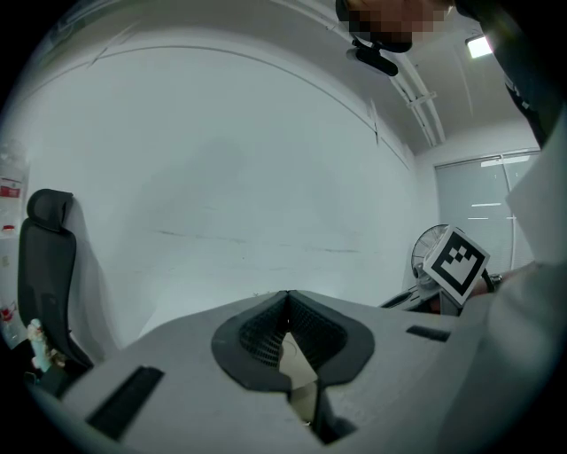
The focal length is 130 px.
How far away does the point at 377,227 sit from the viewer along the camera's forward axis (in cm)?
93.4

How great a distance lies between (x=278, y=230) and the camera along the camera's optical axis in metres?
0.59

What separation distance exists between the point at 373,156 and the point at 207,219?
1287mm

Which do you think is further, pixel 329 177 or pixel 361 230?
pixel 361 230

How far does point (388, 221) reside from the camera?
3.348 ft

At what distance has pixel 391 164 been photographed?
3.638 ft

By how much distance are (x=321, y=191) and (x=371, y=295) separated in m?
0.95

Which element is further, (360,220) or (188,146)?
(360,220)

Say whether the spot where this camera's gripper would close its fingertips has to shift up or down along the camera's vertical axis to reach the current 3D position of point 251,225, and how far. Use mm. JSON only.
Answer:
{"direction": "up", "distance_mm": 51}

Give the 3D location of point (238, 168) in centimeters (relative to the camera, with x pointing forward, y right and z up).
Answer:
(51.6, -19.0, 23.4)

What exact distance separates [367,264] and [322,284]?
0.43 m

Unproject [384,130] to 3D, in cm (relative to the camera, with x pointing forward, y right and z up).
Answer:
(113.4, 114.1, 108.5)

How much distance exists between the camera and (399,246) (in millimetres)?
1140

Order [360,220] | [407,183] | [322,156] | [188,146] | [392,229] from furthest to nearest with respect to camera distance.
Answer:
[407,183], [392,229], [360,220], [322,156], [188,146]

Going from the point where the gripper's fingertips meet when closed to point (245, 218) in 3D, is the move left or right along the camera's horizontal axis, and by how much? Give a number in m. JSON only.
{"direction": "left", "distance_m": 0.165}

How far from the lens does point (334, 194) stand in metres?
0.73

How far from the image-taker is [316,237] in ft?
2.21

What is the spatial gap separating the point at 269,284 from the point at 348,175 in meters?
0.79

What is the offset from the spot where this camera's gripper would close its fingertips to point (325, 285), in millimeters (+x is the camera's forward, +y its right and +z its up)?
(589, 222, -290)

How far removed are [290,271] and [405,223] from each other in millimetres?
1505

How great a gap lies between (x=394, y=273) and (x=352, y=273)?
30.82 inches

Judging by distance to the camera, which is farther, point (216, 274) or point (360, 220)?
point (360, 220)

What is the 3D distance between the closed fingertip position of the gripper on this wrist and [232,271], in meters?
0.47

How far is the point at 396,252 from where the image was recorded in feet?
3.64

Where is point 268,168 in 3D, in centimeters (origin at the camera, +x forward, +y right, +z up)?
(57.1, -7.1, 25.6)

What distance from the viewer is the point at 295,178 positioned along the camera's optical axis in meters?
0.63

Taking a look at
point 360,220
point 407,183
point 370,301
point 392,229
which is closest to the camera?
point 360,220
